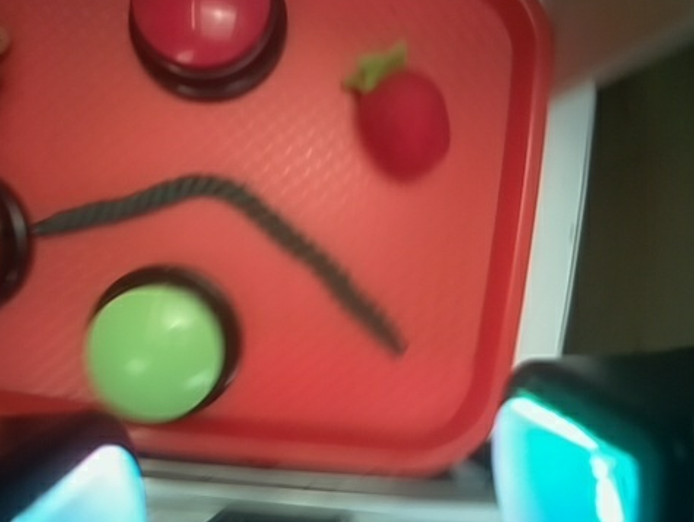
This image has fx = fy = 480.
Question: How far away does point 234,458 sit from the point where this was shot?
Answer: About 27.1 cm.

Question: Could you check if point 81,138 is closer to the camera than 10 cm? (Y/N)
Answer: N.

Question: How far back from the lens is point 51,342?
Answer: About 26.4 cm.

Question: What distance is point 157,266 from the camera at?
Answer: About 26.9 cm.

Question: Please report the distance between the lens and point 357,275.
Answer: About 28.5 cm.

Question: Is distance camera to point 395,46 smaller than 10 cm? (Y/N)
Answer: N.

